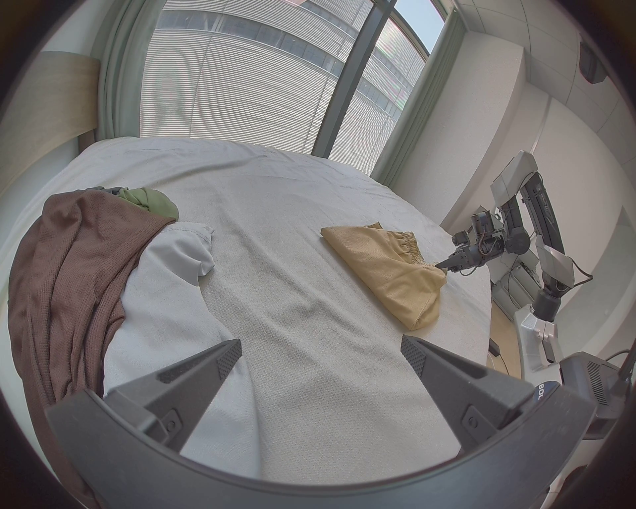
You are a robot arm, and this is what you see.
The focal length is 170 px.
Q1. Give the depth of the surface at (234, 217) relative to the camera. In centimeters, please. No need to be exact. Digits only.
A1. 31

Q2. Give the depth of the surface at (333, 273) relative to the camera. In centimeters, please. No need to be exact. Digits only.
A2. 29

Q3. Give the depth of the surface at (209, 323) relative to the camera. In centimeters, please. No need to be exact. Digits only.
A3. 14

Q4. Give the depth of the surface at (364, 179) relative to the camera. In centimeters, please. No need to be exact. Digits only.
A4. 115

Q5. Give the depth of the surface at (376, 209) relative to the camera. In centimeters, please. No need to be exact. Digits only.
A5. 66

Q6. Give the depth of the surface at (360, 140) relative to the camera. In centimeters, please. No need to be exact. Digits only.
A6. 145

